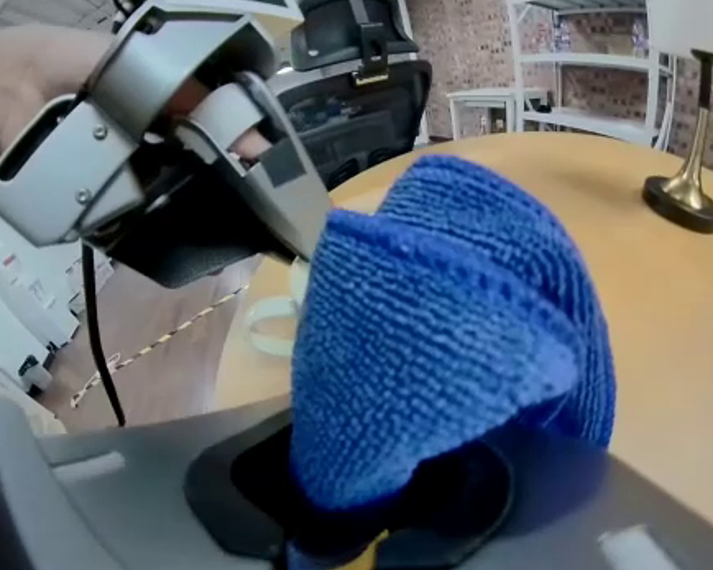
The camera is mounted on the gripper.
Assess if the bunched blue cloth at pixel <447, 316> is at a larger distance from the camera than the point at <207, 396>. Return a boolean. False
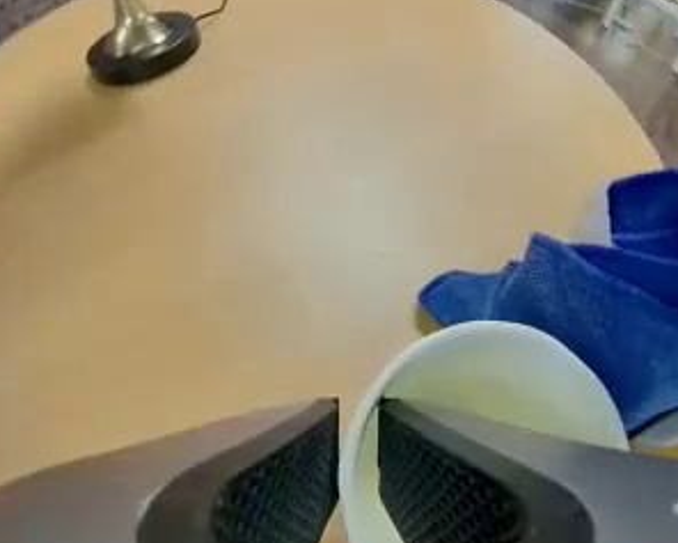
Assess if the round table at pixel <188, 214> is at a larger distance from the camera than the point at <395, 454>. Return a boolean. True
